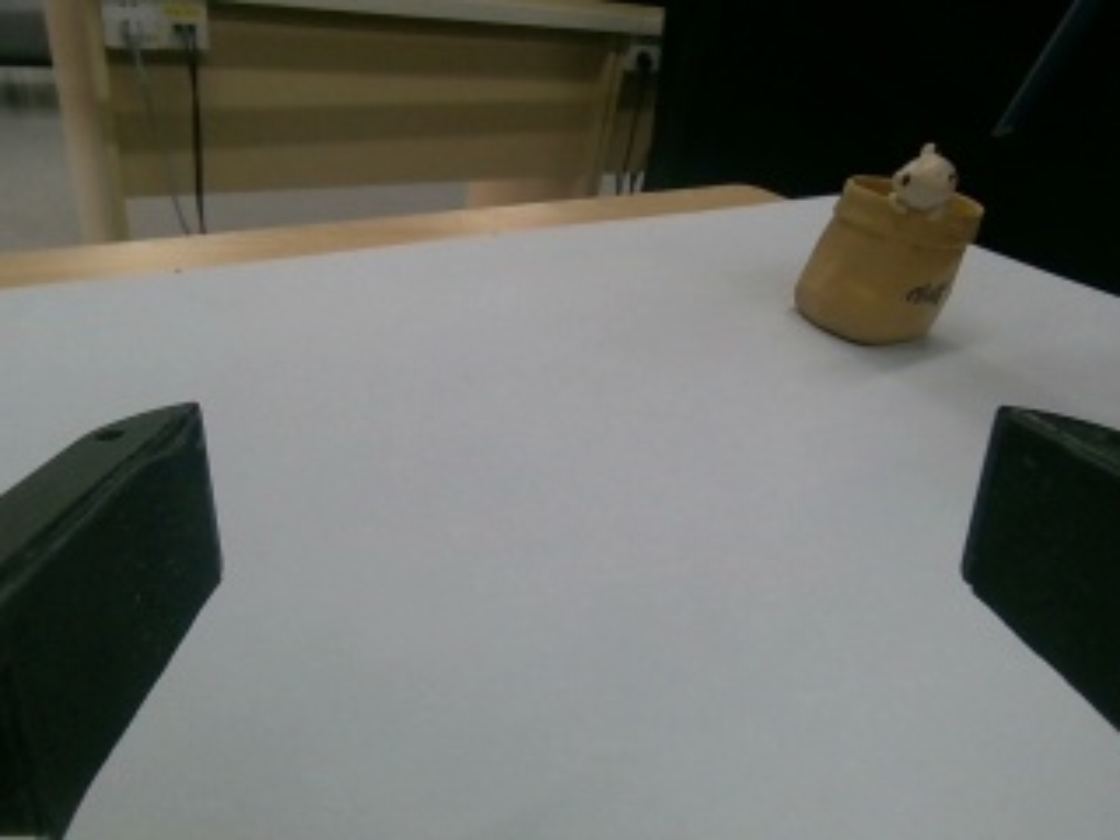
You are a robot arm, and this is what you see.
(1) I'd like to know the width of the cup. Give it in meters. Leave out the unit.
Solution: 0.07
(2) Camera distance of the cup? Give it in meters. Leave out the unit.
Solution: 0.40
